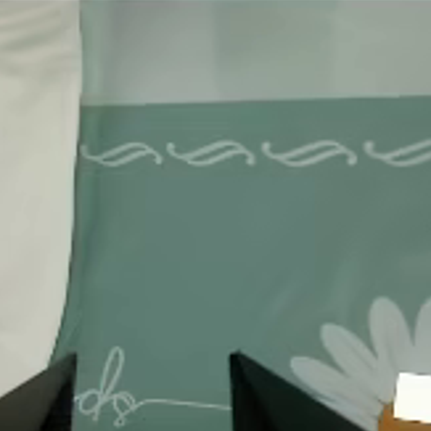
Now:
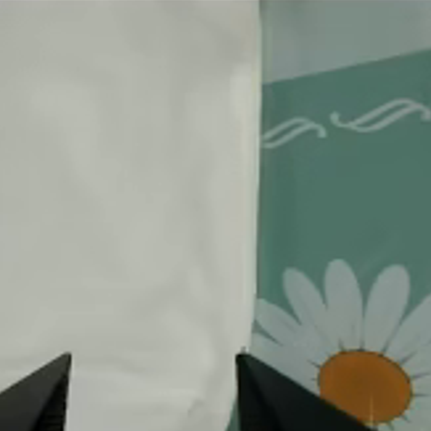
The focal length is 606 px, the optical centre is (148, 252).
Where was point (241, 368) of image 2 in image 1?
on the gripper
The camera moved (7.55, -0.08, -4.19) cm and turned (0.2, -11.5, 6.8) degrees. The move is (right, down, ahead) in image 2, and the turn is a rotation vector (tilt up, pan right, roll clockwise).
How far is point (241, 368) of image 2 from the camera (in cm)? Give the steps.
Same point in image 1: it moves with the camera, so can't triangulate
Depth ≈ 18.5 cm
